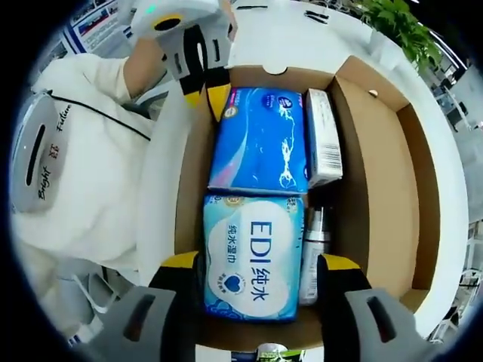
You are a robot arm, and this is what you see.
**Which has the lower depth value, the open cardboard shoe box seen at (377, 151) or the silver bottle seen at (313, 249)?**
the open cardboard shoe box

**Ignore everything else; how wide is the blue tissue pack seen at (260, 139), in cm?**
9.7 cm

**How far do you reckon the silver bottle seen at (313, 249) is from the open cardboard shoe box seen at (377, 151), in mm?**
128 mm

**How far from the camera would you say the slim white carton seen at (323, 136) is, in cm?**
15.2 cm

